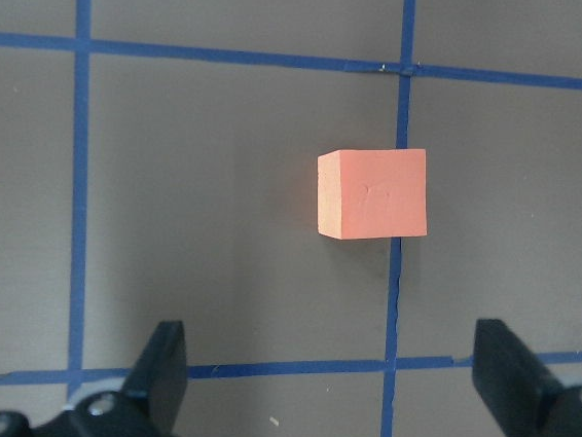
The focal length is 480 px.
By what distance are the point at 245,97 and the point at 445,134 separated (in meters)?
0.165

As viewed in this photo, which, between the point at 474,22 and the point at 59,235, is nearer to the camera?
the point at 59,235

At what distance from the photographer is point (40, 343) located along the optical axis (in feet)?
1.135

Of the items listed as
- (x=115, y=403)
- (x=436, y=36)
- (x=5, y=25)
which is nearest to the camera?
(x=115, y=403)

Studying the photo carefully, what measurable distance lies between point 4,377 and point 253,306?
7.22 inches

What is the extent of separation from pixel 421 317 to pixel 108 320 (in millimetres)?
245

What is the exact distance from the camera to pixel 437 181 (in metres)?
0.393

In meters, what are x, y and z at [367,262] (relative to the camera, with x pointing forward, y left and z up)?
(0.386, -0.061, -0.036)

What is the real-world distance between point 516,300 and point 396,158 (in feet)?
0.612

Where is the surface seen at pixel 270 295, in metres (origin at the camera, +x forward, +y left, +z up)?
(0.373, 0.016, -0.060)

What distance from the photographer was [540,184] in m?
0.409

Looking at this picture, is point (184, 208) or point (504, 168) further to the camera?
point (504, 168)

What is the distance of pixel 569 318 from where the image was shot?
419 mm

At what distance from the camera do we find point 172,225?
1.176ft

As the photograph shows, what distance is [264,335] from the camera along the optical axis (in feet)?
1.226

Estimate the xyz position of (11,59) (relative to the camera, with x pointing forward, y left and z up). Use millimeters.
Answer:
(336, 195, 111)

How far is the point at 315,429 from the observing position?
38.4cm

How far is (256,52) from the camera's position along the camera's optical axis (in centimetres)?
36.4

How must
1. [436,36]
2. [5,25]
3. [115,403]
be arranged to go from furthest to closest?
[436,36], [5,25], [115,403]

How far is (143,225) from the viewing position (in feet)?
1.164

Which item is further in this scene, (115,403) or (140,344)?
(140,344)

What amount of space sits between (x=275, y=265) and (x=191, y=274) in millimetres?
63

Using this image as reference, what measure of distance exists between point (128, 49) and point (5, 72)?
8.5 cm
